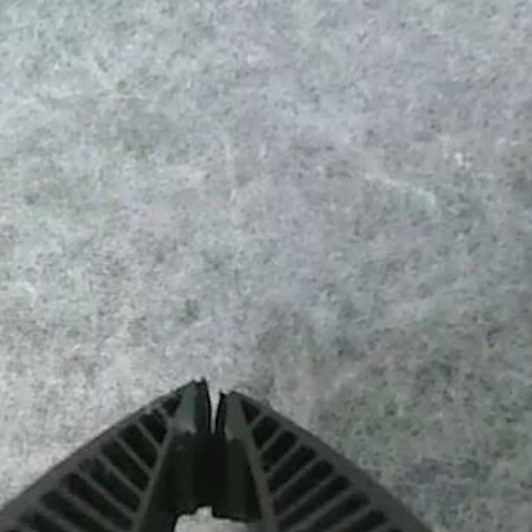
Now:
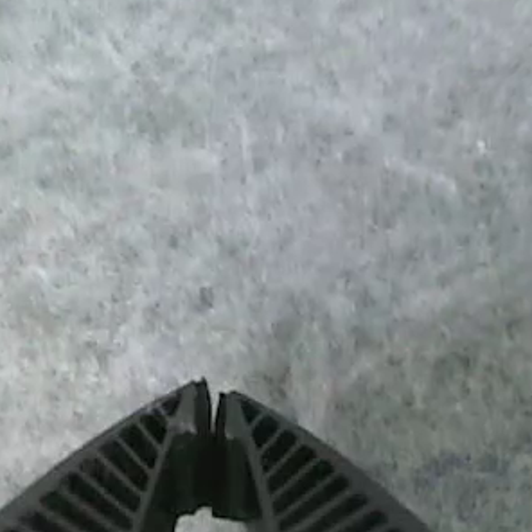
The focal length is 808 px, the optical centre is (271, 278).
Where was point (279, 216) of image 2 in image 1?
[263, 230]
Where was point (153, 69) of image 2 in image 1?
[138, 87]
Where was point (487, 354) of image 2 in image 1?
[468, 363]
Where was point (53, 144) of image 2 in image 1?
[39, 161]
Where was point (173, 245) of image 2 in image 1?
[159, 259]
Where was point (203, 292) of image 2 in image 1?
[189, 304]
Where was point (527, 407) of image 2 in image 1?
[507, 413]
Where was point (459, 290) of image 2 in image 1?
[440, 300]
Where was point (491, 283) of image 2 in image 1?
[471, 292]
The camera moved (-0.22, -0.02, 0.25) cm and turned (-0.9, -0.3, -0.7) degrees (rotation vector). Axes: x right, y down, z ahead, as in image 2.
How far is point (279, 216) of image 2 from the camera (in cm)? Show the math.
Same point in image 1: (263, 230)
Lens distortion: small
Corrected for the turn = (263, 230) rotated by (0.9, 0.3, 0.7) degrees = (268, 217)
Parallax in x = 268 - 279 = -11 px
Pixels from centre = 268 - 271 = -3 px
Depth = (focal length * move right - pixels from centre * move ahead) / parallax = (808 * (-0.22) - (-3) * 0.25) / (-11) = (-177.76 - (-0.75)) / (-11) = -177.01 / (-11) = 16.1 cm
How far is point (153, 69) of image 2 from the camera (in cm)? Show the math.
Same point in image 1: (138, 87)
Lens distortion: small
Corrected for the turn = (138, 87) rotated by (0.9, 0.3, 0.7) degrees = (144, 72)
Parallax in x = 144 - 153 = -9 px, too small to triangulate
Depth by eye ~ 17.5 cm
